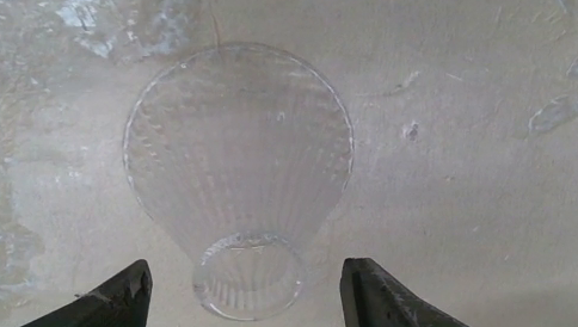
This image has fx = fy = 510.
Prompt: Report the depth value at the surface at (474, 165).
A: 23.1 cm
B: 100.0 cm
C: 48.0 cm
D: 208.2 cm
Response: A

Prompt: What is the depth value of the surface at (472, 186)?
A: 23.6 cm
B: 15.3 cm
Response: A

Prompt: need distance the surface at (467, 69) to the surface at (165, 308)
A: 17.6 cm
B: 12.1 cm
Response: A

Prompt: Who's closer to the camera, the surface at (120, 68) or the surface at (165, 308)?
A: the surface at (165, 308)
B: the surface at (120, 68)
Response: B

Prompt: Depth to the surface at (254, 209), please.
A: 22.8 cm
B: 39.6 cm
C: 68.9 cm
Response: A

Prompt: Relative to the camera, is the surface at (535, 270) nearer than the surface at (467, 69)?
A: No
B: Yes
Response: A

